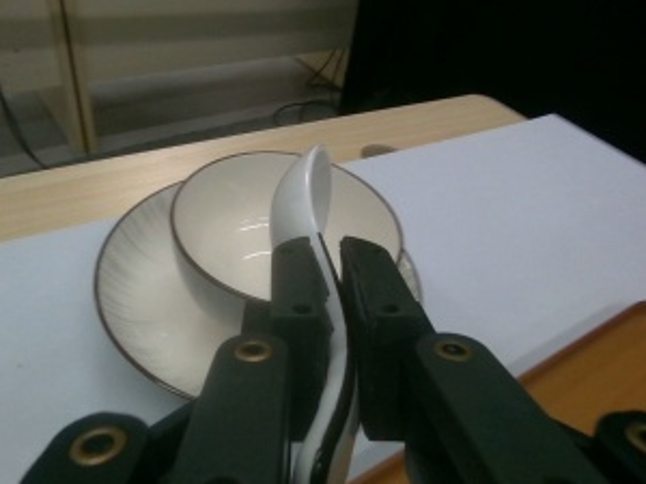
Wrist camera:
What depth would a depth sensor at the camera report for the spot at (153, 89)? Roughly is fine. approximately 73 inches
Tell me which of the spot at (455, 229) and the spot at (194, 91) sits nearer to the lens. the spot at (455, 229)
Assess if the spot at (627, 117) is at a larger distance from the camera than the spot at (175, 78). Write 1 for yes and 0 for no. 0
